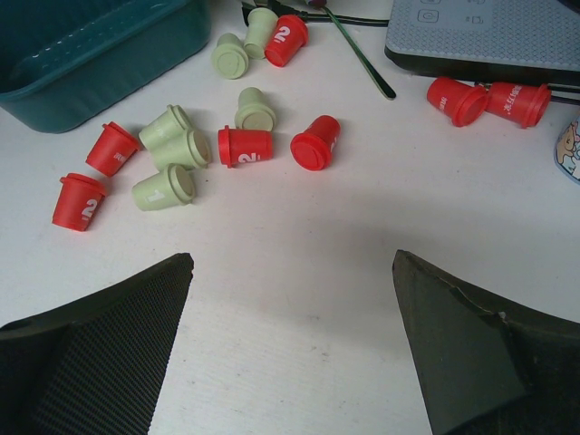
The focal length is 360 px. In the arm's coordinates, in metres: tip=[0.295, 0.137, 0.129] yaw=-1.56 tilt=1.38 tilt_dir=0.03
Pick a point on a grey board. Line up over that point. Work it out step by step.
Grey board: at (490, 37)
Spot straight below the gripper: (305, 325)
Offset right in the image ≈ 0.162 m
Offset up in the image ≈ 0.213 m
Image right, in the arm's axes = (cos(yaw), sin(yaw)) = (cos(-1.56), sin(-1.56)) = (0.011, -1.000)
Image up, in the arm's axes = (-sin(yaw), cos(yaw)) = (1.000, 0.011)
Move = offset right * image right + offset up * image up = 0.162 * (0.011, -1.000) + 0.213 * (1.000, 0.011) = (0.215, -0.160) m
New position = tip + move = (0.295, 0.137) + (0.215, -0.160) = (0.510, -0.023) m
Distance to move = sqrt(0.215^2 + (-0.160)^2) = 0.268 m
Lined up already (within 0.02 m)? 0.268 >= 0.02, so no
